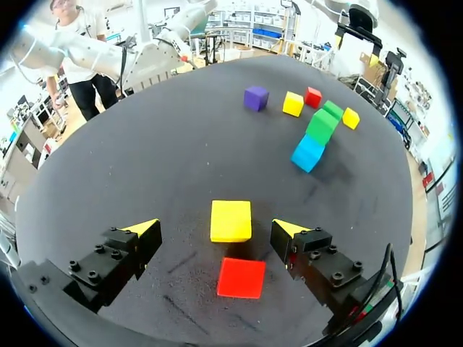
Q: how far away is the purple cube near column 256, row 95 from the camera in this shot
Use m. Digits only.
A: 0.213
Q: Can I get the width of the yellow cube near column 230, row 216 (m)? Digits only.
A: 0.029
Q: If you measured straight from the yellow cube near column 230, row 216 to the purple cube near column 256, row 95 with a ruler, what would you get (m)? Digits only.
A: 0.187
Q: Now determine: the yellow cube near column 230, row 216 or the red cube near column 312, row 99, which is farther from the camera?
A: red cube
